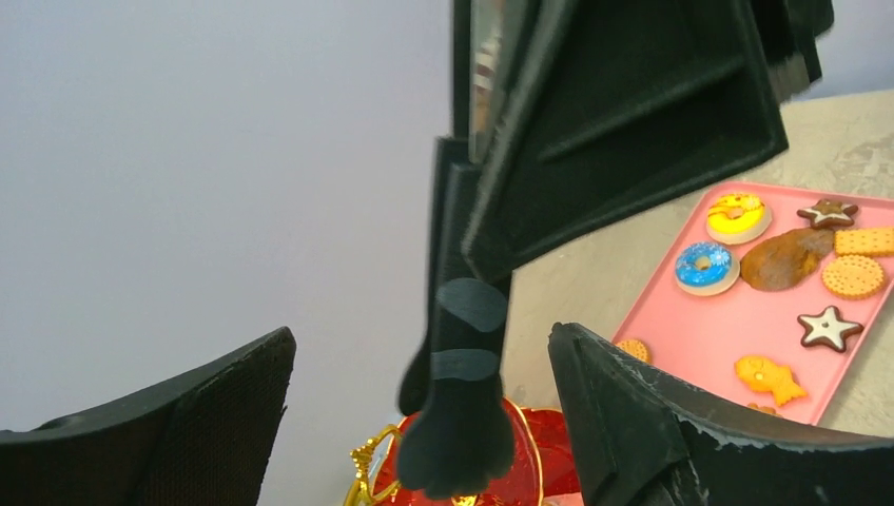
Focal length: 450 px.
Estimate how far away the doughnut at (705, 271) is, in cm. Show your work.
Real size: about 6.6 cm
Edge pixels: (707, 241), (707, 295)
Size in the image = 295 - 241 = 54 px
Distance from the camera = focal length * real size / size in the image = 450 * 6.6 / 54 = 55.0 cm
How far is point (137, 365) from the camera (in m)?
0.549
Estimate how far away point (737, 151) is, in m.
0.107
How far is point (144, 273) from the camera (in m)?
0.545
